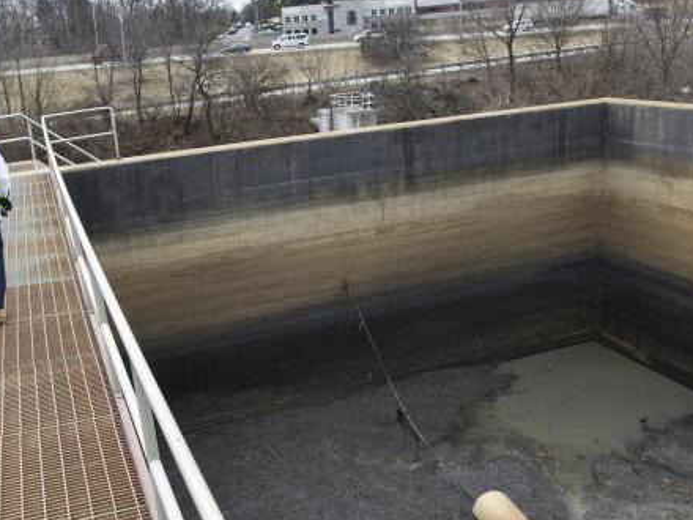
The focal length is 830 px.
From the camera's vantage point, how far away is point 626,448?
1061 centimetres

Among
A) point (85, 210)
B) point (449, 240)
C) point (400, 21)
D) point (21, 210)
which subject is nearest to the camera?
point (21, 210)

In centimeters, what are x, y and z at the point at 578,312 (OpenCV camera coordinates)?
(398, 91, 1441)

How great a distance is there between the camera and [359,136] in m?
12.4

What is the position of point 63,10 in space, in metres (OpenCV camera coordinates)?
(-15.26, -13.47, 44.11)

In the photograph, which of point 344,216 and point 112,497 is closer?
point 112,497

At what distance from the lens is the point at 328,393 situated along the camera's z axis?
12.7 meters

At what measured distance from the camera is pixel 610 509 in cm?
932

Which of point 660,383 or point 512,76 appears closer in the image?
point 660,383

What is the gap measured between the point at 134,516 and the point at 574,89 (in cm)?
2559

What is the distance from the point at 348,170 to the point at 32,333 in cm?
760

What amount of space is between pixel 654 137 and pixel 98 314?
1116cm

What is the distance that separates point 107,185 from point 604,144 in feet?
26.8

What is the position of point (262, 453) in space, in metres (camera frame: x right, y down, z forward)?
(-1.13, 2.58, 10.97)

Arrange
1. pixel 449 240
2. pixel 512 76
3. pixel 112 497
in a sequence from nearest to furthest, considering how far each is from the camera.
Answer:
pixel 112 497, pixel 449 240, pixel 512 76

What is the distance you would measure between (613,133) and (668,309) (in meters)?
3.03

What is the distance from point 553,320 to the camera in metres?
14.2

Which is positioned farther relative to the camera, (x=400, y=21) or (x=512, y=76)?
(x=400, y=21)

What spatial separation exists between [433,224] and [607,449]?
4397 mm

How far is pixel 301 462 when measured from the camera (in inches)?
415

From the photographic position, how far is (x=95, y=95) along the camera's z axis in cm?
2874

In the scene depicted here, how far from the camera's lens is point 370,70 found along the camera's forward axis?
113ft

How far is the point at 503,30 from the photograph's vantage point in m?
39.4
